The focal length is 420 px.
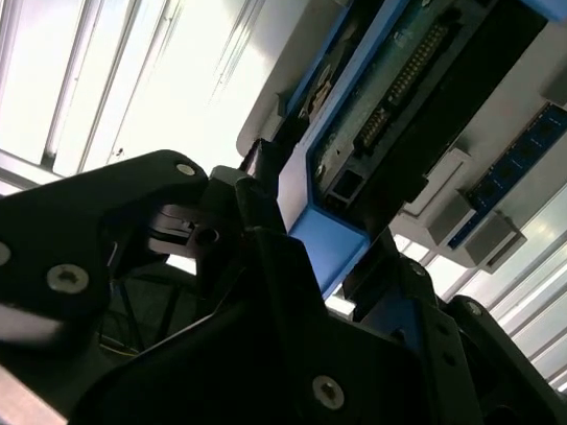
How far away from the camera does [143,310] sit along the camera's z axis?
54.69 inches

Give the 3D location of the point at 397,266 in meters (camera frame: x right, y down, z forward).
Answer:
(0.033, 0.016, 0.119)

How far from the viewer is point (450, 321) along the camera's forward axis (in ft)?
0.318

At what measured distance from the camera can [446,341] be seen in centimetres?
8.9

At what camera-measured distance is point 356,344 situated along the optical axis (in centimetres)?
8.2

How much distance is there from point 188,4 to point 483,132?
195 millimetres

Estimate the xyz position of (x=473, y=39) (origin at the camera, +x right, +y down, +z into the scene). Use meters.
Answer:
(0.045, -0.041, 0.096)

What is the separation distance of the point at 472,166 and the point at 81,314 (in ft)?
0.884

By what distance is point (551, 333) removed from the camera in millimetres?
366

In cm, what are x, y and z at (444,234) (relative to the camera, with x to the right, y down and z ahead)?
(10.9, 1.5, 27.9)

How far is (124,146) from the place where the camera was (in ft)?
0.912

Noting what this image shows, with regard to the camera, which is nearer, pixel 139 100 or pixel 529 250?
pixel 139 100

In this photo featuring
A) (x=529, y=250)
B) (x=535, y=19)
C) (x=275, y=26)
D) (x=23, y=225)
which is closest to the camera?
(x=23, y=225)

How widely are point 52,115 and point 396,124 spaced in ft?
0.793

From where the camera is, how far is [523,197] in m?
0.288

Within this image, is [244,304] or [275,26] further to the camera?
[275,26]

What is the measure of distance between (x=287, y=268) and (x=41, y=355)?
0.045 meters

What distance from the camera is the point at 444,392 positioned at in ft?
0.243

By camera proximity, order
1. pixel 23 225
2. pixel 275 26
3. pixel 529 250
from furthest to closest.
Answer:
pixel 529 250, pixel 275 26, pixel 23 225

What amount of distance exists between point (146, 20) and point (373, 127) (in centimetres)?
18.5

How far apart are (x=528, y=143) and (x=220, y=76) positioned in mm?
194

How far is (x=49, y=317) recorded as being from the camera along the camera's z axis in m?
0.057

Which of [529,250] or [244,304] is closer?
[244,304]
